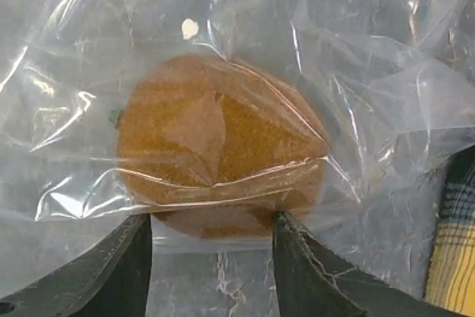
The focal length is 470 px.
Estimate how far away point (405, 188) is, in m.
0.194
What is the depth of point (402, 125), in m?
0.188
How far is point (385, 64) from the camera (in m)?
0.182
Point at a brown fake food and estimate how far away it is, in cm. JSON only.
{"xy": [223, 145], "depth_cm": 14.2}
